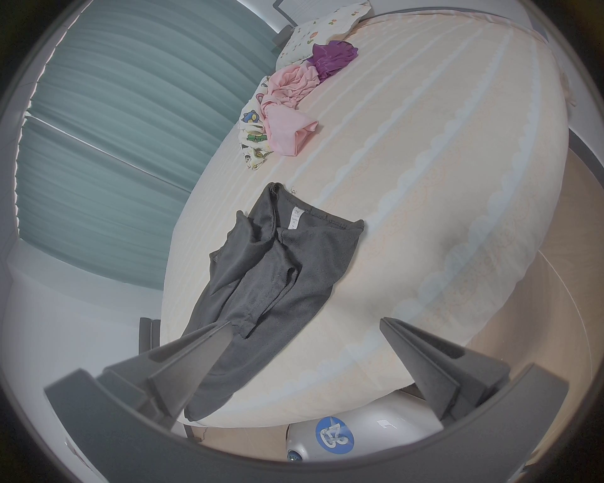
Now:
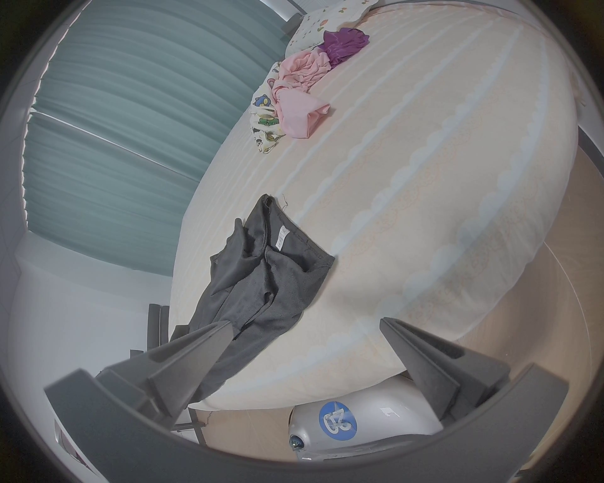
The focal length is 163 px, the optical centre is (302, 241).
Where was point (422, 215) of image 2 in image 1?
[410, 240]
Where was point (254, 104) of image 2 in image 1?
[242, 120]
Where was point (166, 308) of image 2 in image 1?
[157, 321]
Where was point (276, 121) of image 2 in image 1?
[265, 137]
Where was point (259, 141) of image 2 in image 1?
[247, 157]
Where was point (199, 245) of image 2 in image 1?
[189, 261]
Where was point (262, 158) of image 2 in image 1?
[251, 174]
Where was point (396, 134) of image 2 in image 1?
[384, 153]
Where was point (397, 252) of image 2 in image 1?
[385, 278]
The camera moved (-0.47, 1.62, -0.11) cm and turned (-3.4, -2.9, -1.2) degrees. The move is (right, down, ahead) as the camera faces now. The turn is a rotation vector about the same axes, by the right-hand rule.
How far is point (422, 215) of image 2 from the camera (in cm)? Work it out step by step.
In image 1: (410, 240)
Lens distortion: too large to triangulate
Depth by eye ≈ 11.6 cm
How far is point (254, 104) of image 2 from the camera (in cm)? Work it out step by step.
In image 1: (242, 120)
Lens distortion: too large to triangulate
Depth by eye ≈ 29.8 cm
